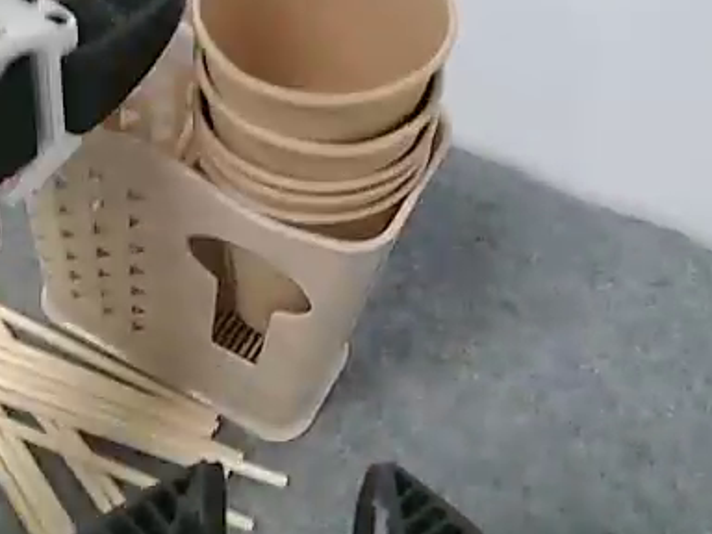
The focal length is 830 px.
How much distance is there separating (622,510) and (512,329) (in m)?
0.104

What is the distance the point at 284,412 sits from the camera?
14.17 inches

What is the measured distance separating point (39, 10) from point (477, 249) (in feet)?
1.014

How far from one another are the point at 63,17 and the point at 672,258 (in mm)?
389

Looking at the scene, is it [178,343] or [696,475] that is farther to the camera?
[696,475]

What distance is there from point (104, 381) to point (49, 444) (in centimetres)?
3.7

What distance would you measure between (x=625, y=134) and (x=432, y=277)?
0.134 m

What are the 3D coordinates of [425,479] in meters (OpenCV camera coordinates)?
(0.032, 0.098, 0.384)

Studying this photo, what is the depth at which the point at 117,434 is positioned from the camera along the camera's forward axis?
359mm

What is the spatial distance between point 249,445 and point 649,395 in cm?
20.9

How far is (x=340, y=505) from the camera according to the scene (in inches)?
14.50

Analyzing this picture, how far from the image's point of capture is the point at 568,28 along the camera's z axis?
0.447 m

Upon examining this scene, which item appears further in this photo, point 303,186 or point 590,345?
point 590,345

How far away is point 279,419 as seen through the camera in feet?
1.206

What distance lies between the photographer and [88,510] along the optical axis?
13.49 inches

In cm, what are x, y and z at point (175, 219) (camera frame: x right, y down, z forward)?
(-6.1, -1.6, 28.0)

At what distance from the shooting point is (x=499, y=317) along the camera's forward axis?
446 mm

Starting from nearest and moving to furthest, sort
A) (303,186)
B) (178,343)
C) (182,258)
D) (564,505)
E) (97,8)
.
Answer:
(97,8) → (303,186) → (182,258) → (178,343) → (564,505)

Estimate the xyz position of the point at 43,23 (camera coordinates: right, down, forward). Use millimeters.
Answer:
(-73, -57, 197)

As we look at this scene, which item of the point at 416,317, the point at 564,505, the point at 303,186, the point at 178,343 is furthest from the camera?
the point at 416,317

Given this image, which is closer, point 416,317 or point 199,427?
point 199,427

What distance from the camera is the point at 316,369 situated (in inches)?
13.09

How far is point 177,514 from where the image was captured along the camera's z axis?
11.2cm
